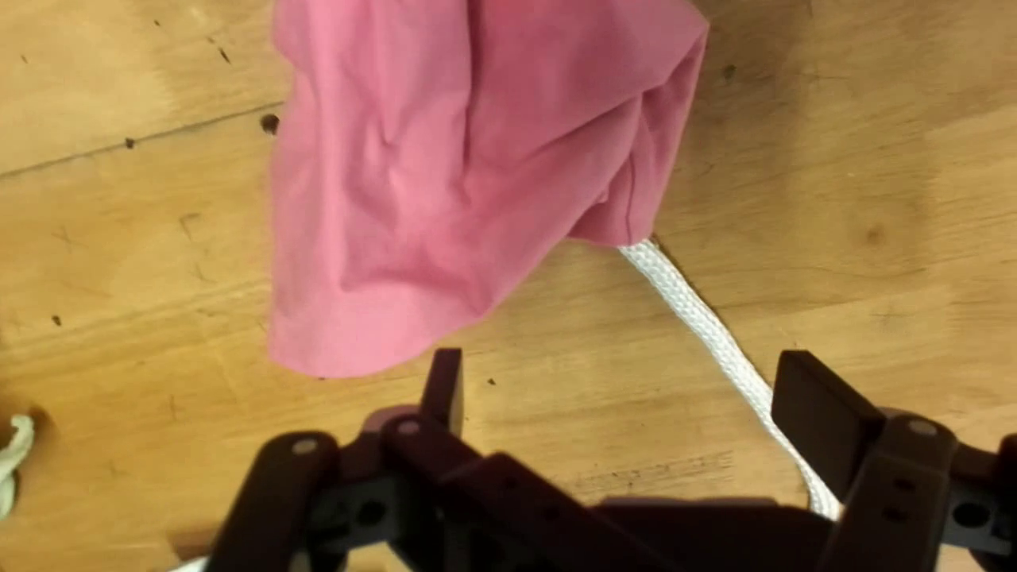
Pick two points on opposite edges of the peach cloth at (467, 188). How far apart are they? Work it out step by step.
Physical span ≈ 17.5 cm
Edge pixels: (272, 188), (664, 188)
Span in pixels = 664 - 272 = 392 px
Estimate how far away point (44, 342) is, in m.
0.326
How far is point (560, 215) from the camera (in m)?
0.225
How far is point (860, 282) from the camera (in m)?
0.281
